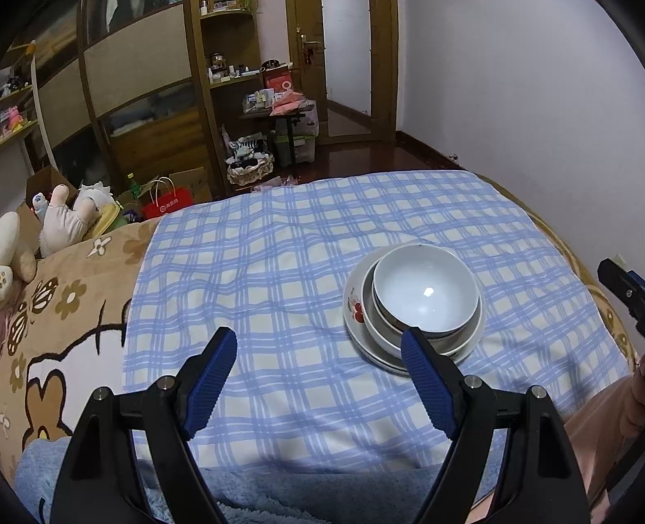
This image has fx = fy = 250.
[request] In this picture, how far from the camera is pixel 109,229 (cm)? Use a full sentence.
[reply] In camera coordinates, pixel 109,229 has a depth of 65.8 cm.
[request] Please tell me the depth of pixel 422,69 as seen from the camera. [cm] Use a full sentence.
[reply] The depth of pixel 422,69 is 144.5 cm.
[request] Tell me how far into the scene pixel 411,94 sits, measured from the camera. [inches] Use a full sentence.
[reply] The distance from the camera to pixel 411,94 is 67.7 in.
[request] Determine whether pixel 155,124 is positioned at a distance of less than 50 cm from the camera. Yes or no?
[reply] no
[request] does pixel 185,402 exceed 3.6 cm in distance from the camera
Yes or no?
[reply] yes
